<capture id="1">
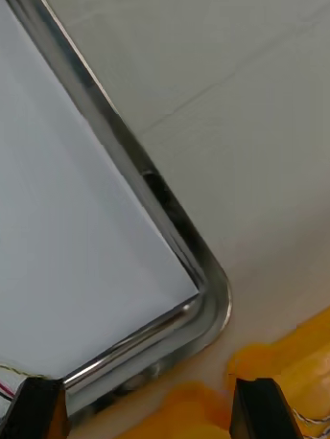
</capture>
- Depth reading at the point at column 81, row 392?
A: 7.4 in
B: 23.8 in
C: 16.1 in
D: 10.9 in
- D
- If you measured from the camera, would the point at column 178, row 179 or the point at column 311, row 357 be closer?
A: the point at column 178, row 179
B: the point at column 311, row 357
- B
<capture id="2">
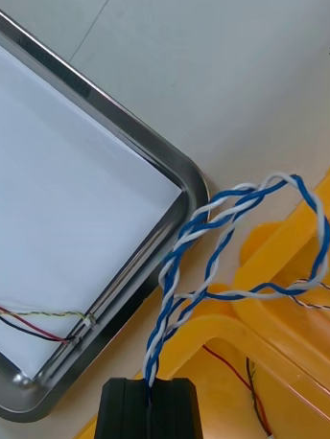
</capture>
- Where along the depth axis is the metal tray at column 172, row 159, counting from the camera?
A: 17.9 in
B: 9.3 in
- B
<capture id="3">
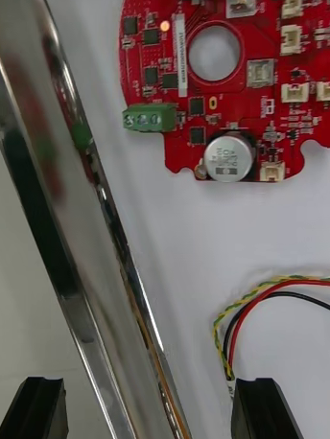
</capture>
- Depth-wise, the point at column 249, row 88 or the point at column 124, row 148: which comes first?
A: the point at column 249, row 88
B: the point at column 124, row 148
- A
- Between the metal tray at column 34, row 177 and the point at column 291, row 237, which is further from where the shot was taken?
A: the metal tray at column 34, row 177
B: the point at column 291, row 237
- B
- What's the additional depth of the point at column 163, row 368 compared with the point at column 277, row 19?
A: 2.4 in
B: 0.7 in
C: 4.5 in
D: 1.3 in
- A
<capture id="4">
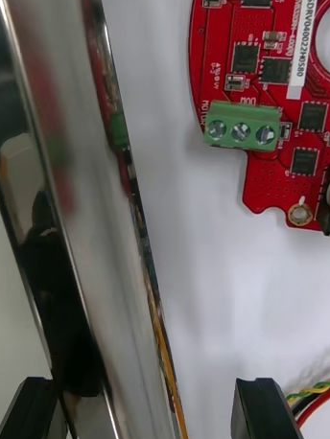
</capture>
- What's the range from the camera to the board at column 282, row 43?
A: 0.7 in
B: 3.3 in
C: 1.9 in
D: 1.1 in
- B
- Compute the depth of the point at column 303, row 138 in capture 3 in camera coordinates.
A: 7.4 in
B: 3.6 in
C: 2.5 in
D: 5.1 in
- D
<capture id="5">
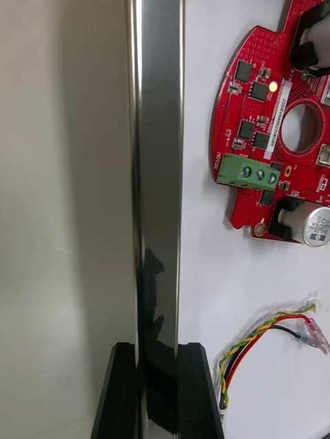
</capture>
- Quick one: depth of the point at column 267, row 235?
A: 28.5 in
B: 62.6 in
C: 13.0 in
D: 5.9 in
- D
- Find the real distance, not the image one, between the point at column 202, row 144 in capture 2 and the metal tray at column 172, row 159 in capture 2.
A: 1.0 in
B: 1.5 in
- B
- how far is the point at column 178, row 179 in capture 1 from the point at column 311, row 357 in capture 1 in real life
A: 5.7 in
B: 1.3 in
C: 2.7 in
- A
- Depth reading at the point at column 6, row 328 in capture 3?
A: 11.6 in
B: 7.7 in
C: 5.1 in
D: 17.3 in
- B
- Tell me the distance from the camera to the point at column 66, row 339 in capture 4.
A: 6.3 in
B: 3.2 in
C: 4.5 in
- B
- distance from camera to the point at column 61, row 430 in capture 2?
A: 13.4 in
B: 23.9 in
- A
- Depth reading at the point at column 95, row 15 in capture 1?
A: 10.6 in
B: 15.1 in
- A
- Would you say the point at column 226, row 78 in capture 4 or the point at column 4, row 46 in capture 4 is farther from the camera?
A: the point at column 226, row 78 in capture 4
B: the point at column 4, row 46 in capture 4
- A
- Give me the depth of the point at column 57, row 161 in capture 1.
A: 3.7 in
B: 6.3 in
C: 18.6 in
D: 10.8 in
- D
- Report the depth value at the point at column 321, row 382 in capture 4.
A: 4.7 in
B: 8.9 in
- A
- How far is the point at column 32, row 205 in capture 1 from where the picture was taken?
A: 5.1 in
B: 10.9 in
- B
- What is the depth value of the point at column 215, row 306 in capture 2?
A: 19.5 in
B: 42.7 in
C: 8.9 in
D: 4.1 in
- C
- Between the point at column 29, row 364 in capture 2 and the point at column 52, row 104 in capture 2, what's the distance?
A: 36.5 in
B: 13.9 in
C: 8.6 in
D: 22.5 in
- C
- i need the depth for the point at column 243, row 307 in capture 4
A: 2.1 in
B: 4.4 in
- B
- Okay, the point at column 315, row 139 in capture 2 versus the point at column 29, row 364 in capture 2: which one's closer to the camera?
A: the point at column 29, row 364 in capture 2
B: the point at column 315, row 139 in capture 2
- B
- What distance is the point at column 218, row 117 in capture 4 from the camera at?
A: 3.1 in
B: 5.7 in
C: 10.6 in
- A
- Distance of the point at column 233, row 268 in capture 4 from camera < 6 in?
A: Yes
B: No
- A
